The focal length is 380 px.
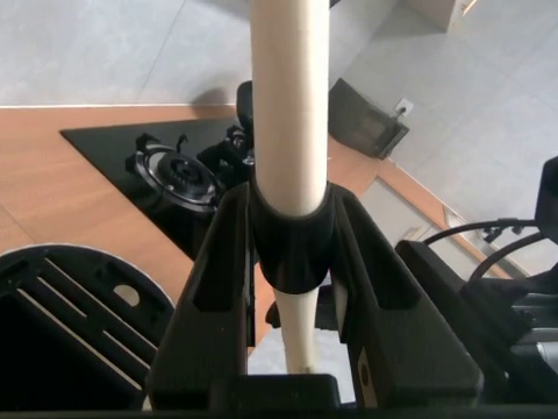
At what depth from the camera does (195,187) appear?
726mm

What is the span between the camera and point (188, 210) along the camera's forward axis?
2.289ft

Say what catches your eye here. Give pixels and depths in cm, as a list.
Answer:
- stove (174, 175): 69.6 cm

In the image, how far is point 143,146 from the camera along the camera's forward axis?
0.707 m

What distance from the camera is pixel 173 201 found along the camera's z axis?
671 mm

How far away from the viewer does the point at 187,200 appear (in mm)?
706
